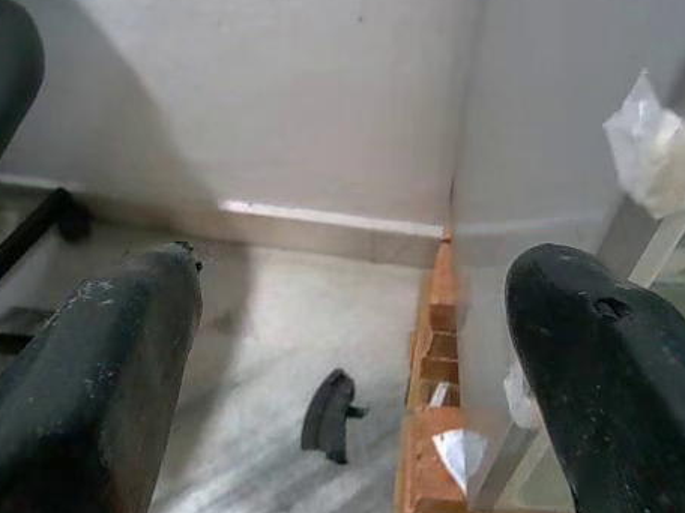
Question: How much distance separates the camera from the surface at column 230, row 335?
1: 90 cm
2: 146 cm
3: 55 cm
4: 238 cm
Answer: 1

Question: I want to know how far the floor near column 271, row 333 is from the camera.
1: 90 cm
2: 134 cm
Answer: 1

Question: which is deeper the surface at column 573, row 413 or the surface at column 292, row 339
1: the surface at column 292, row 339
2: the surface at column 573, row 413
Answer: 1

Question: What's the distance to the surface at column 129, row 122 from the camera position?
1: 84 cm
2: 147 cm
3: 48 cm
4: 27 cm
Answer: 1

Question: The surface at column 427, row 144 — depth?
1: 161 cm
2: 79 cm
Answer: 2

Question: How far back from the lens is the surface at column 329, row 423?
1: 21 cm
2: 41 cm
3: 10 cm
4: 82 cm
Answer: 4

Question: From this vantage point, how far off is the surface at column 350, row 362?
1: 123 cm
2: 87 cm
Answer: 2

